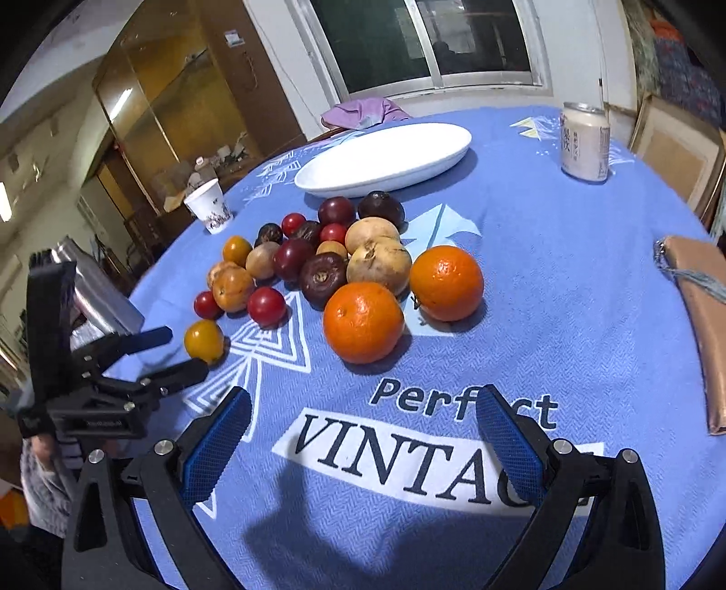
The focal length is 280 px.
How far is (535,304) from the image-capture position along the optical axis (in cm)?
15.6

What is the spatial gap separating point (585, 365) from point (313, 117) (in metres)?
1.687

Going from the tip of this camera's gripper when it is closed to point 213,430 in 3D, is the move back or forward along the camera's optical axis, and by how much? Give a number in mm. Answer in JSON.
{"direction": "back", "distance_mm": 53}

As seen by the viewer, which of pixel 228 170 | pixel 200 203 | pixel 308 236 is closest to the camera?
pixel 308 236

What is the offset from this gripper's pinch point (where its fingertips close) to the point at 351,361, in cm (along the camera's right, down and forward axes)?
(-0.9, -0.7, 3.0)

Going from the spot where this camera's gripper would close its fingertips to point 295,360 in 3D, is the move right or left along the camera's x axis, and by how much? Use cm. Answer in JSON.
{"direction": "left", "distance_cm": 5.0}

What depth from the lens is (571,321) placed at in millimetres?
138

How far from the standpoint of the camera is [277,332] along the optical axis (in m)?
0.211

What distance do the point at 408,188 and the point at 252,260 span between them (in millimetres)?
194

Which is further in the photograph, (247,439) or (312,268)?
(312,268)

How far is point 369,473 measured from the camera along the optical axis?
0.120 m

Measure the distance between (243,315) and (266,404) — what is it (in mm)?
106

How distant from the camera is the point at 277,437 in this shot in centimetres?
14.7

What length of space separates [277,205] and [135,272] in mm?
2170

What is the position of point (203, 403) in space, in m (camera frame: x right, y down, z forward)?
(-0.127, 0.074, 0.185)

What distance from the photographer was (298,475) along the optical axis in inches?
4.94

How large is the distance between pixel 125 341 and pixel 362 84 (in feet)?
5.491

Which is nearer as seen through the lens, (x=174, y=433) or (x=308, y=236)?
(x=174, y=433)

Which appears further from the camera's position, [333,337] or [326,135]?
[326,135]

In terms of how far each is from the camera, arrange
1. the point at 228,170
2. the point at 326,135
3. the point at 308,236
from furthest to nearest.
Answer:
the point at 228,170 → the point at 326,135 → the point at 308,236

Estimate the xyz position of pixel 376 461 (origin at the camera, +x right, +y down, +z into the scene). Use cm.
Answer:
(0.6, 7.5, 12.3)

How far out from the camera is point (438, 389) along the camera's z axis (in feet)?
0.466

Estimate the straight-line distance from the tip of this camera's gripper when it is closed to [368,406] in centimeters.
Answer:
2.4

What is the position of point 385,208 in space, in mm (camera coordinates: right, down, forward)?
(17, -87, 230)

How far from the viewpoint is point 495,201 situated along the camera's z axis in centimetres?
24.4

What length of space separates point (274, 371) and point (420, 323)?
0.107 meters

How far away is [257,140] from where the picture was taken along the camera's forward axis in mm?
1089
